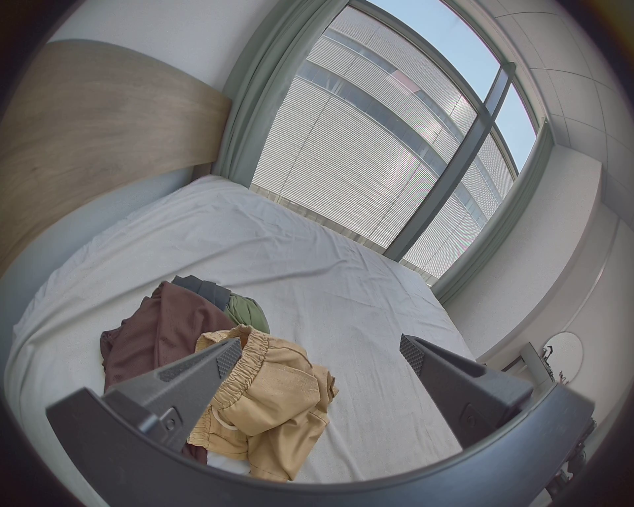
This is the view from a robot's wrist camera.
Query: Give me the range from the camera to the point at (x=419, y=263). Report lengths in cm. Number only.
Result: 155.0
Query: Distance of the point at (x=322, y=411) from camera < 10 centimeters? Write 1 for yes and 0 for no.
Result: 0
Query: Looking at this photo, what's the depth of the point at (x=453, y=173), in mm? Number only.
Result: 1103
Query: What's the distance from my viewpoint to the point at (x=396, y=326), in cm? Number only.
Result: 66.7
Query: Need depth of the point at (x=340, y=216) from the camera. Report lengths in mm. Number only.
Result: 1332
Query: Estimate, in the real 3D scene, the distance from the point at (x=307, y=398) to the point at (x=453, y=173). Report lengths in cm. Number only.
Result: 170.8
